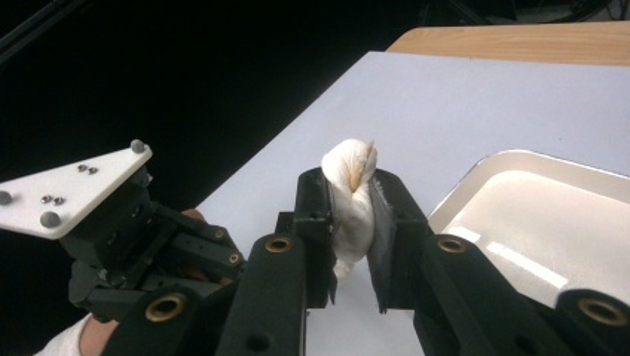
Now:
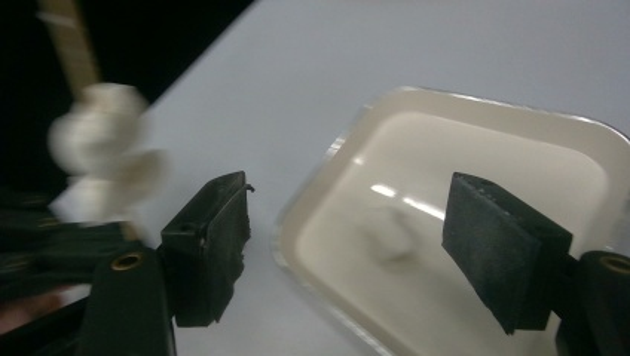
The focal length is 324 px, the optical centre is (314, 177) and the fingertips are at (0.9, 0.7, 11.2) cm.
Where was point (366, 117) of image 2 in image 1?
[477, 173]
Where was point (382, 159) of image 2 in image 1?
[489, 211]
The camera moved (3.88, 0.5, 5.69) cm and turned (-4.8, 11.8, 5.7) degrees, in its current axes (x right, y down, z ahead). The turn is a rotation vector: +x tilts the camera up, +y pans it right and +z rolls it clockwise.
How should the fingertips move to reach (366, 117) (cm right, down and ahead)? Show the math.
Match in image 1: (477, 173)
Lens distortion: small
Without the rotation = (477, 173) rotated by (4.8, -11.8, -5.7) degrees = (399, 135)
Disparity in x = 399 - 366 = 33 px
Pixels from centre = 399 - 314 = 85 px
Depth = (focal length × move right - pixels from centre × move ahead) / disparity = (324 × 3.88 - 85 × 5.69) / 33 = (1257.12 - 483.65) / 33 = 773.47 / 33 = 23.4 cm
Right of the camera = (x - centre x) × depth / focal length = (366 - 314) × 23.4 / 324 = 3.8 cm
Down from the camera = (y - centre y) × depth / focal length = (117 - 177) × 23.4 / 324 = -4.3 cm
From the fingertips = (right, down, depth) - fingertips = (3.8, -4.3, 23.4) - (0.9, 0.7, 11.2) = (2.9, -5.0, 12.2) cm
Between the fingers? no
